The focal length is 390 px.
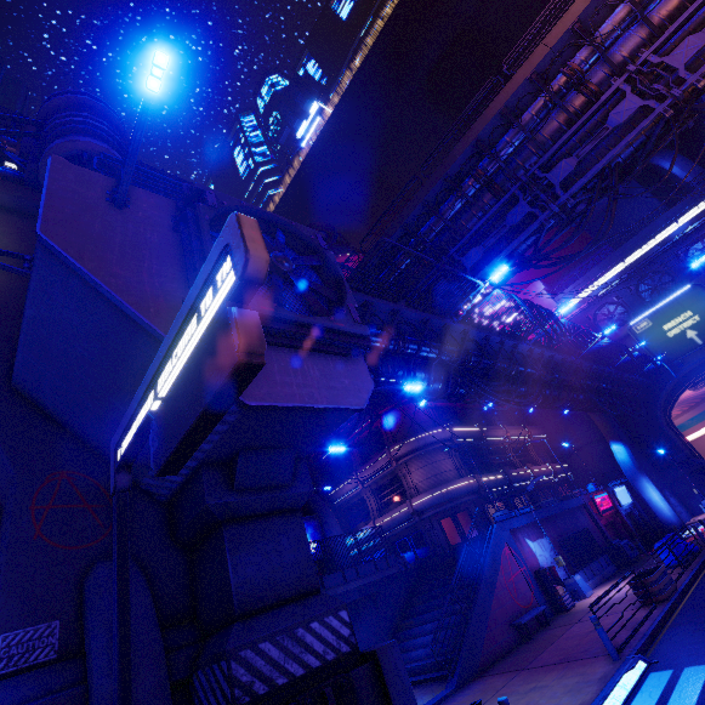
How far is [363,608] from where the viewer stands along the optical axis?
69.4 feet

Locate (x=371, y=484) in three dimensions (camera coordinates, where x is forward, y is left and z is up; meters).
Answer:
(36.96, -1.75, -12.40)

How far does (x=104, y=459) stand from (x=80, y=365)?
294 cm

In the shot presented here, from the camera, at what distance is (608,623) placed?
50.4 ft

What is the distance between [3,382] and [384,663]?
1103 cm

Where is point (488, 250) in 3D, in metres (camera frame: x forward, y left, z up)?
(19.31, -6.67, 5.07)

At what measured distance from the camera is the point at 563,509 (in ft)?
90.5

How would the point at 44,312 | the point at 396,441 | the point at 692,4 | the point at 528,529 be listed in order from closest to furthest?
the point at 44,312 < the point at 692,4 < the point at 528,529 < the point at 396,441

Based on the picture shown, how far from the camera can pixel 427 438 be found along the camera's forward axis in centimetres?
3378

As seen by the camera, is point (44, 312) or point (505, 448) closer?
point (44, 312)

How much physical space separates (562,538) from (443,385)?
14.3 m

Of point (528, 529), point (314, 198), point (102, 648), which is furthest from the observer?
point (314, 198)

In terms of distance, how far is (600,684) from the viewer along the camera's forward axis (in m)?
10.3

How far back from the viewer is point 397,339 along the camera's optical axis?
52.4 ft

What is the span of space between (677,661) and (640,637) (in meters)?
2.31

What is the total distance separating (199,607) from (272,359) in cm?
598

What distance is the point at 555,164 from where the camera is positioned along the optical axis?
56.6 ft

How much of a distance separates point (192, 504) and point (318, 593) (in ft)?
11.7

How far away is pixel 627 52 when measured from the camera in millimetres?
15465

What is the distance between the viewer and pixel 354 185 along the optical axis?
74769mm

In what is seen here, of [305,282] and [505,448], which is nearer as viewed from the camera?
[305,282]

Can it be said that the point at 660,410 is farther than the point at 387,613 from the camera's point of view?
Yes

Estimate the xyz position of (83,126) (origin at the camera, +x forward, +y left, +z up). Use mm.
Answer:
(12870, 9297, 7787)
